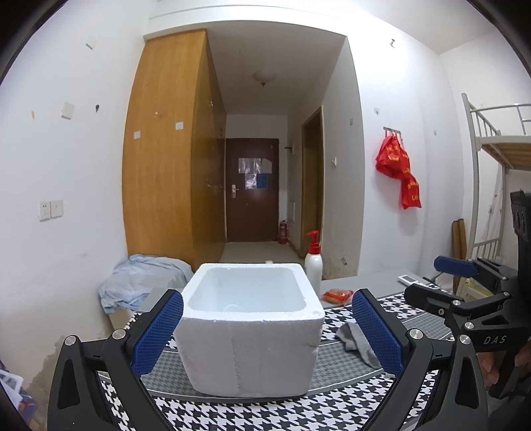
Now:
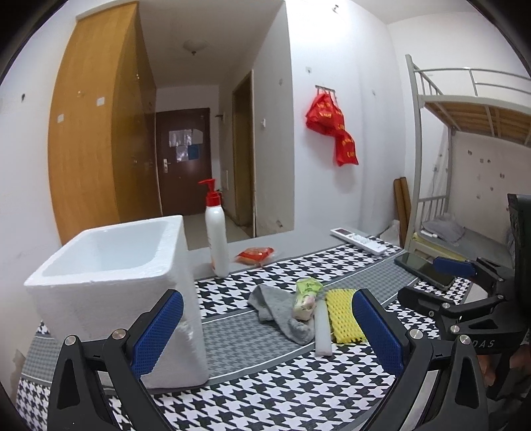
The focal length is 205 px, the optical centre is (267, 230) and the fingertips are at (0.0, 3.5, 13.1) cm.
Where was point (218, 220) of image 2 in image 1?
[318, 267]
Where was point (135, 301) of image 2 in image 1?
[296, 334]
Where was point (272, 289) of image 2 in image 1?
[356, 326]
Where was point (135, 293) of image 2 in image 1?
[298, 330]
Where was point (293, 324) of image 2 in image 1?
[371, 353]
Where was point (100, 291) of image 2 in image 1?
[268, 327]
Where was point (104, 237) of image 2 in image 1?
[226, 273]
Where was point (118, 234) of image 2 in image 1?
[244, 274]
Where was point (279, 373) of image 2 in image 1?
[359, 388]
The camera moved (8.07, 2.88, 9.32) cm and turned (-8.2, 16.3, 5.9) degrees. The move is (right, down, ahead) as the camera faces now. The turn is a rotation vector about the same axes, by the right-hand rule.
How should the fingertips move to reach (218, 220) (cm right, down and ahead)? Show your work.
Same point in image 1: (318, 267)
Lens distortion: too large to triangulate
Estimated depth ~ 37.9 cm
Right of the camera = (x - centre x) * depth / focal length = (218 - 267) * 37.9 / 205 = -9.1 cm
Down from the camera = (y - centre y) * depth / focal length = (220 - 230) * 37.9 / 205 = -1.8 cm
Offset = (right, down, depth) - fingertips = (-9.1, -1.8, 37.9) - (0.0, 3.5, 13.1) = (-9.1, -5.3, 24.8) cm
Between the fingers? no
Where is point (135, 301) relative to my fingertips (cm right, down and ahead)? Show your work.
Same point in image 1: (296, 334)
Lens distortion: too large to triangulate
Estimated depth ~ 12.5 cm
Right of the camera ~ -9.9 cm
Down from the camera ~ 5.3 cm
Offset = (right, down, depth) - fingertips = (-9.9, 5.3, 12.5) - (0.0, 3.5, 13.1) = (-9.9, 1.8, -0.6) cm
Between the fingers? no
